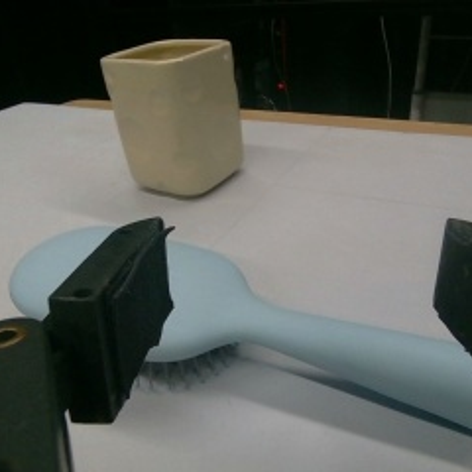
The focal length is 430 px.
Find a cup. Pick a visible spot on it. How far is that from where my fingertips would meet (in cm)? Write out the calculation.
Where the fingertips would meet: pixel (302, 260), depth ≈ 11.2 cm
Cup: pixel (176, 117), depth ≈ 30.2 cm
Forward = object depth - fingertip depth = 30.2 - 11.2 = 19.0 cm
Right of the fingertips ≈ -7.4 cm
Down from the fingertips ≈ -9.0 cm
Total distance = √(forward² + right² + down²) = √(19.0² + (-7.4)² + (-9.0)²) = 22.3 cm
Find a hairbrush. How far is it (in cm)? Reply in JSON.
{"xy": [286, 329], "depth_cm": 17.7}
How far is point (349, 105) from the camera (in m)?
1.64
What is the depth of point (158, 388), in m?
0.19
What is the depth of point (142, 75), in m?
0.29
